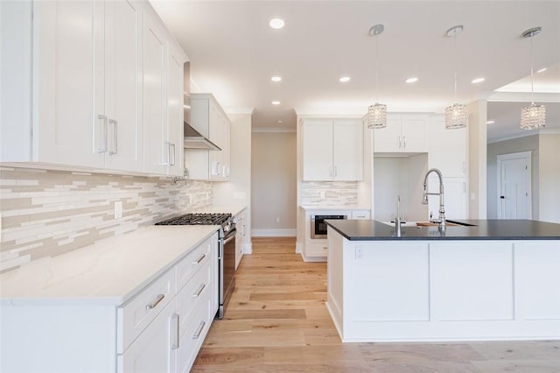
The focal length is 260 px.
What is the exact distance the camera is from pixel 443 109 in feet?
15.3

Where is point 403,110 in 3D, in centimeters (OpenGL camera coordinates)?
(223, 137, -467)

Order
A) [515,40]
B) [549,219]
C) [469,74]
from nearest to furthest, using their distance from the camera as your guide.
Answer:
[515,40] → [469,74] → [549,219]

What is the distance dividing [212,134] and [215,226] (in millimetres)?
1467

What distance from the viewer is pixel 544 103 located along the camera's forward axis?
164 inches

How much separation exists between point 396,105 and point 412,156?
37.8 inches

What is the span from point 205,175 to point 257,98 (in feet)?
5.56

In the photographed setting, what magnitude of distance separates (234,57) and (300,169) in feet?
7.82

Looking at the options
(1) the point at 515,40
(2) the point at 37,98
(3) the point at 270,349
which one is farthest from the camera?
(1) the point at 515,40

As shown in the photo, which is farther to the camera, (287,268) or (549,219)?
(549,219)

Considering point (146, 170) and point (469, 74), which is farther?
point (469, 74)

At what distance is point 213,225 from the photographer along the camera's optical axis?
235cm

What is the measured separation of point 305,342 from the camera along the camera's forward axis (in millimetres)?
2072

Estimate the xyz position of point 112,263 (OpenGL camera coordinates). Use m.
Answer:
(-0.80, -0.37, -1.24)

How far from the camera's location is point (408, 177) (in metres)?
4.85

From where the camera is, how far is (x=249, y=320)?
2.41 meters

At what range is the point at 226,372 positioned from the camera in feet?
5.74

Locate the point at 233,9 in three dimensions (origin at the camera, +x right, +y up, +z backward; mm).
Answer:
(-376, 1424, -2078)

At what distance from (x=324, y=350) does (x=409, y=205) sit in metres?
3.59

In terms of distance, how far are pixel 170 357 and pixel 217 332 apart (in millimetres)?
973

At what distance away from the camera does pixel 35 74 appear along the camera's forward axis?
886mm

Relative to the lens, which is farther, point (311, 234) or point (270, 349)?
point (311, 234)

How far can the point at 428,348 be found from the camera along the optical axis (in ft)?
6.47
